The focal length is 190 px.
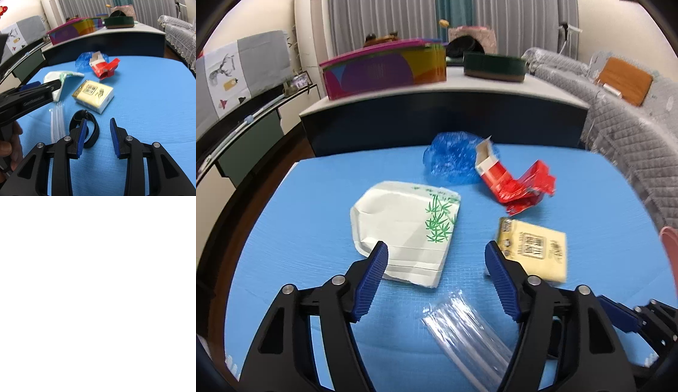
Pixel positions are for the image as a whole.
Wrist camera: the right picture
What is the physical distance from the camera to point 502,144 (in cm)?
31.9

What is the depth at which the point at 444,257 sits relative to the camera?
0.465 feet

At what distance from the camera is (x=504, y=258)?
92 mm

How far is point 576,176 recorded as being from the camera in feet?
0.808

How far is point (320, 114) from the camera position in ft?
0.911

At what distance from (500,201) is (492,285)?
102mm

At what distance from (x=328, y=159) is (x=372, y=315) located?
29.8cm

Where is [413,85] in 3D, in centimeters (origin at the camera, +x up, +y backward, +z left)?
(19.2, -27.9, 4.2)

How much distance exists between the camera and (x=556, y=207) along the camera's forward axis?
206 mm

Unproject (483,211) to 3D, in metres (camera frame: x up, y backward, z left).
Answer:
(-0.017, -0.211, -0.053)

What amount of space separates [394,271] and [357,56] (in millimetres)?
329

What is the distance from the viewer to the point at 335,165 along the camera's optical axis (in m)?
0.295

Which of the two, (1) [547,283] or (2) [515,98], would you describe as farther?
(2) [515,98]

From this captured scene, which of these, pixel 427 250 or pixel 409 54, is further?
pixel 409 54

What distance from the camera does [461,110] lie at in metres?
0.280

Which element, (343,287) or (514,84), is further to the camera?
(514,84)

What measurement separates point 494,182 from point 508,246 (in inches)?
3.73
